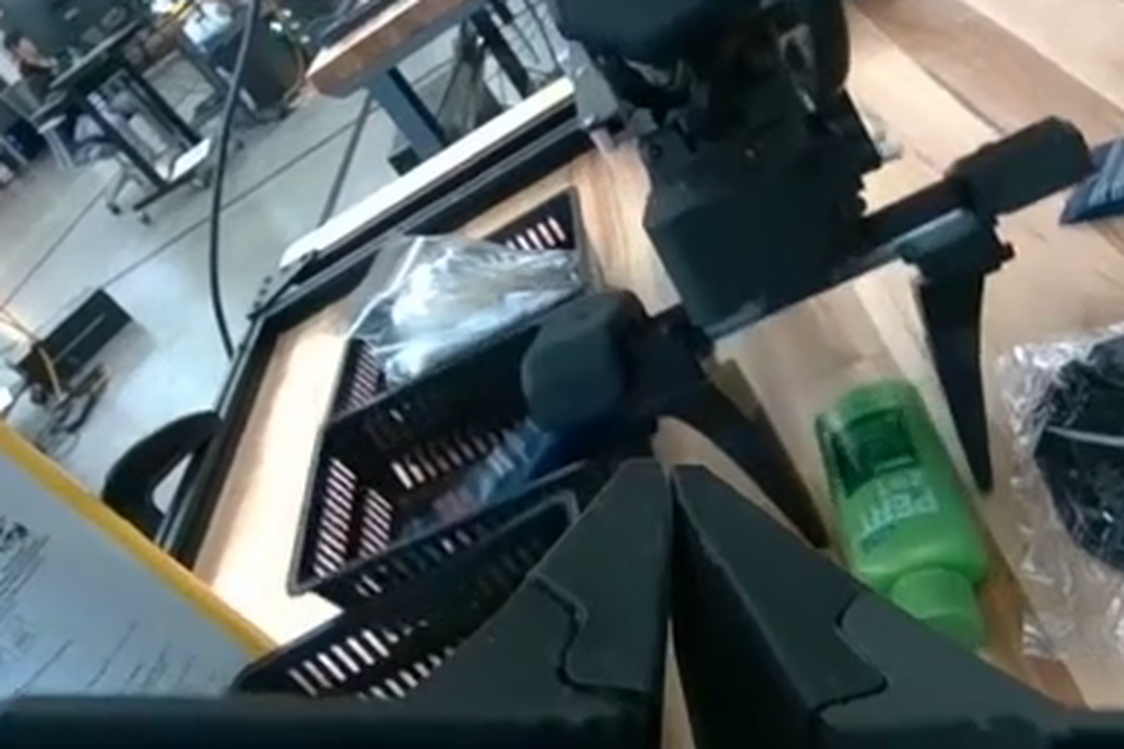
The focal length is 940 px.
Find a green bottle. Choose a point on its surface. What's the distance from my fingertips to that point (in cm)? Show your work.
Where the fingertips would meet: pixel (665, 523), depth ~ 11.0 cm
Green bottle: pixel (916, 558), depth ~ 27.8 cm
Ahead = object depth - fingertip depth = 27.8 - 11.0 = 16.8 cm
Right of the fingertips ~ 9.0 cm
Down from the fingertips ~ 4.0 cm
Distance = sqrt(ahead**2 + right**2 + down**2) = sqrt(16.8**2 + 9.0**2 + 4.0**2) = 19.5 cm
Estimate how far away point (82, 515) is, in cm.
33.6
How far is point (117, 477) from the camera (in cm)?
63.1
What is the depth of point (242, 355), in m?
0.731
